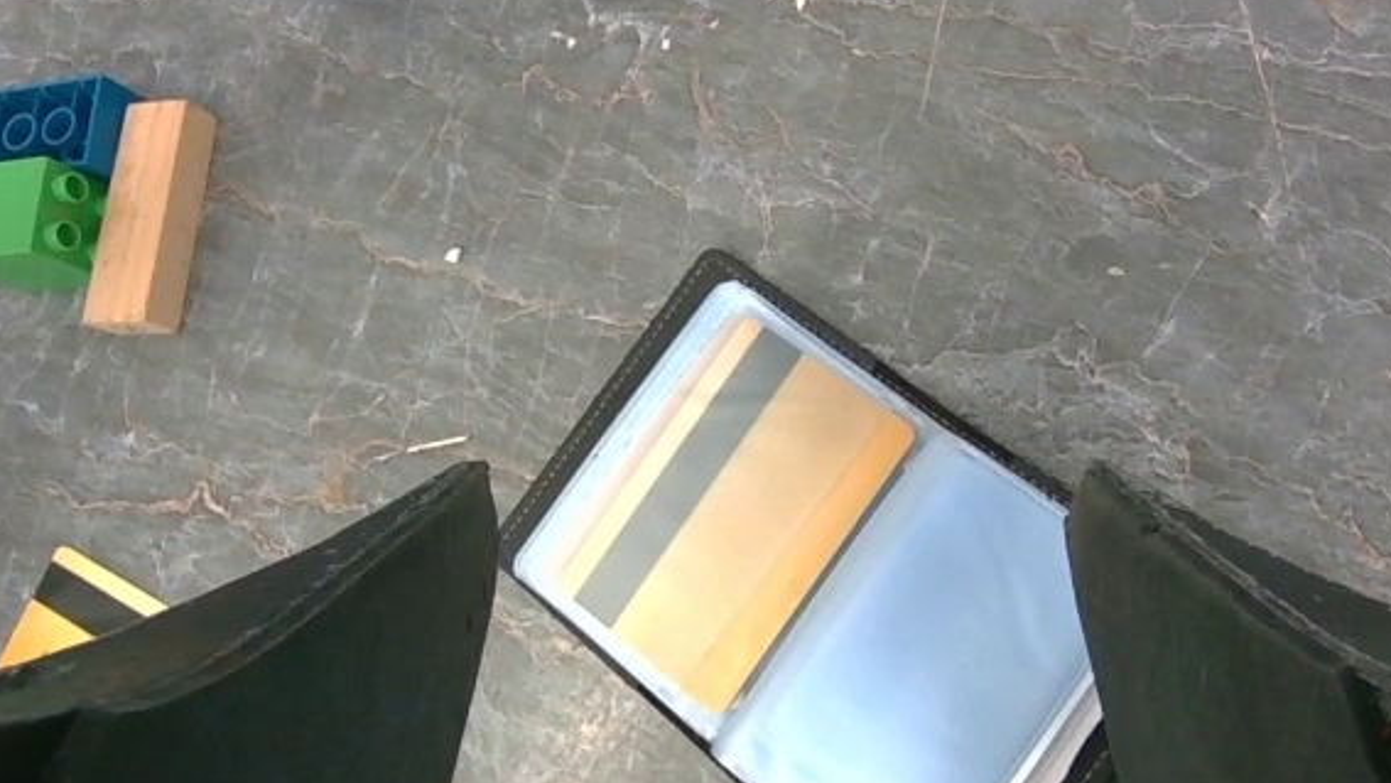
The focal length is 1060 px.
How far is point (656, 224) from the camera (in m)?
0.303
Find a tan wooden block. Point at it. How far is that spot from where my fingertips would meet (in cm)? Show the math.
Where the fingertips would meet: pixel (780, 481), depth ~ 15.0 cm
Tan wooden block: pixel (165, 138), depth ~ 33.7 cm
Ahead = object depth - fingertip depth = 33.7 - 15.0 = 18.7 cm
Right of the fingertips ~ -19.9 cm
Down from the fingertips ~ -8.8 cm
Distance = sqrt(ahead**2 + right**2 + down**2) = sqrt(18.7**2 + (-19.9)**2 + (-8.8)**2) = 28.7 cm
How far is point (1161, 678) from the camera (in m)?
0.111
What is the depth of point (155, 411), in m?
0.330
